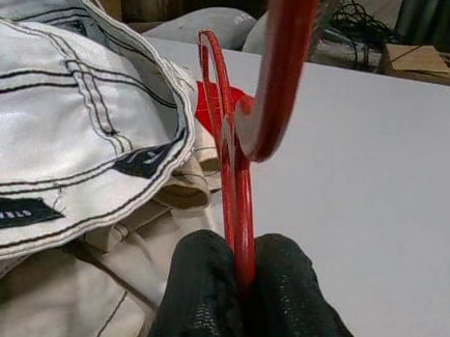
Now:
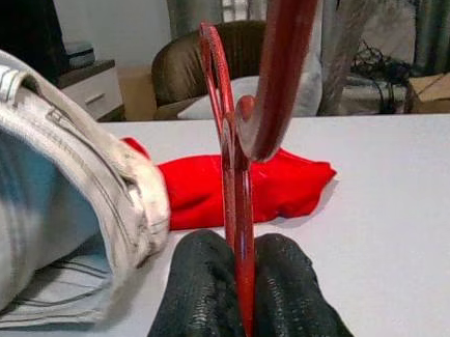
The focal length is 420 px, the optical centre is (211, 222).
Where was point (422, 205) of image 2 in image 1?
[372, 175]
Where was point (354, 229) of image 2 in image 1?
[293, 190]
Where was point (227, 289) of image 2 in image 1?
on the gripper
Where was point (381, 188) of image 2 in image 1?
[332, 148]
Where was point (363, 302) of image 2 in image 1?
hidden
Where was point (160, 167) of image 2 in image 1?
hidden
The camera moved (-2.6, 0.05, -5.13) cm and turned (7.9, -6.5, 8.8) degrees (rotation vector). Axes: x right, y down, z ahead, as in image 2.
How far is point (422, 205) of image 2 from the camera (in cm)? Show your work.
Match in image 1: (372, 175)
Lens distortion: small
Without the rotation = (372, 175) rotated by (-7.9, 6.5, -8.8) degrees = (422, 203)
Shift in y = 203 - 205 = -2 px, too small to triangulate
Depth by eye: about 36.0 cm
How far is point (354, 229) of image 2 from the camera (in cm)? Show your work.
Match in image 1: (293, 190)
Lens distortion: small
Without the rotation = (293, 190) rotated by (-7.9, 6.5, -8.8) degrees = (342, 232)
Shift in x = 342 - 354 = -12 px
Pixels from centre = 342 - 211 = 131 px
Depth = (focal length * move right - pixels from centre * move ahead) / shift = (420 * (-2.6) - 131 * (-5.13)) / (-12) = (-1092 - (-672.03)) / (-12) = -419.97 / (-12) = 35.0 cm
